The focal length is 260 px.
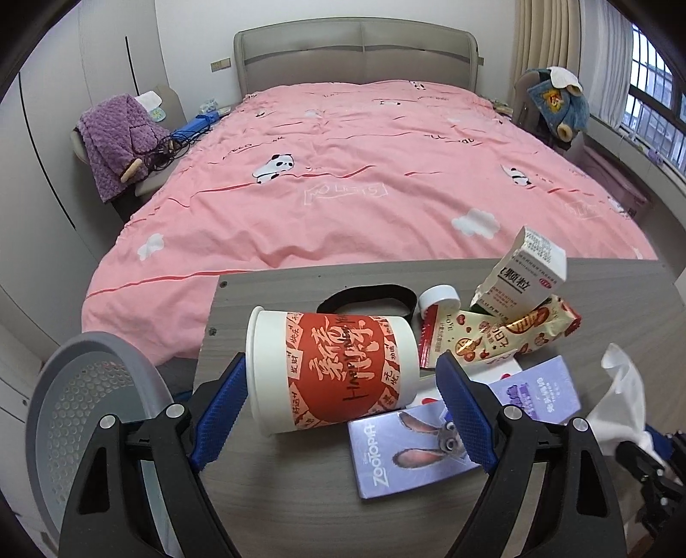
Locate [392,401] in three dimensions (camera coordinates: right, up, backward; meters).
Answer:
(0.023, -0.054, -0.121)

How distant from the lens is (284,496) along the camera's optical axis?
12.2 cm

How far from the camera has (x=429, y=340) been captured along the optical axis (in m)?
0.179

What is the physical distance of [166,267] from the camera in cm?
34.7

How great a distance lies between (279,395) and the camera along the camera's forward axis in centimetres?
10.6

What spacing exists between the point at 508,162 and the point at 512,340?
62.6 centimetres

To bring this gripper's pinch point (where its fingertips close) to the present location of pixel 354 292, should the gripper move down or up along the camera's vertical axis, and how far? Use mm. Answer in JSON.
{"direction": "up", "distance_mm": 35}

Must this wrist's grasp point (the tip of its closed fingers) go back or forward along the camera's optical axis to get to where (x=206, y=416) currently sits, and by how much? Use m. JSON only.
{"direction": "back", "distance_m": 0.061}

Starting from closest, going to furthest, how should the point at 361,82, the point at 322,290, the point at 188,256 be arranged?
1. the point at 322,290
2. the point at 188,256
3. the point at 361,82

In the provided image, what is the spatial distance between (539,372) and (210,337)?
240 millimetres

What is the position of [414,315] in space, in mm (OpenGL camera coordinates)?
(53, -17, -194)

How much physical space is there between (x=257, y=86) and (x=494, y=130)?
5.437 feet

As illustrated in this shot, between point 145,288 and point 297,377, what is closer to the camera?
point 297,377

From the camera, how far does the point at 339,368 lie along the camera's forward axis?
11.4cm

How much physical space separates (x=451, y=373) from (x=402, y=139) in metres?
0.652

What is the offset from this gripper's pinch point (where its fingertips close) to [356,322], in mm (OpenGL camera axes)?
(6, 20, -3)

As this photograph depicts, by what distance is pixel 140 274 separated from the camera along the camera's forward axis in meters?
0.348

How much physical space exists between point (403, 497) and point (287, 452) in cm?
7.7

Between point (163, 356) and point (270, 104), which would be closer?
point (163, 356)

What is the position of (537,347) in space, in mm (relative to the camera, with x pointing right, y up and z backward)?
(142, -40, -154)

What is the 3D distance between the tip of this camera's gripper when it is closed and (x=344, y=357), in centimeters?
1.6

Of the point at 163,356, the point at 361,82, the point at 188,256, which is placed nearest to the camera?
the point at 163,356

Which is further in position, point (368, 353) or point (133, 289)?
point (133, 289)

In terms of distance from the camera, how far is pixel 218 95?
5.062ft

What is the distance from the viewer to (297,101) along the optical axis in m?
1.052

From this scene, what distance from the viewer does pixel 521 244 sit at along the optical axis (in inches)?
5.04

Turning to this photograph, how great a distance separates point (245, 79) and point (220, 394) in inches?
85.42
